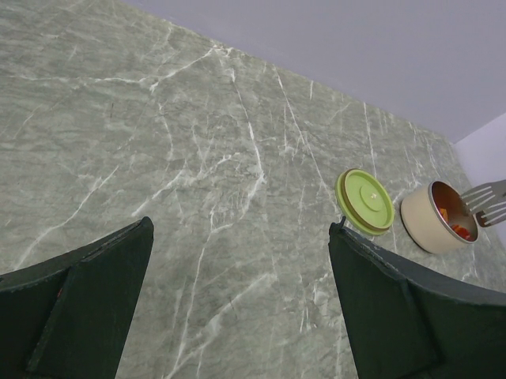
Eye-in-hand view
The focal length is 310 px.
What left-right shift would put the TCP in line with the green lid?
A: 18.0 cm to the right B: 18.0 cm to the left
A
Along the approach axis only, how far from the fingertips to the green lid?
A: 31.8 cm B: 21.7 cm C: 14.8 cm D: 46.5 cm
B
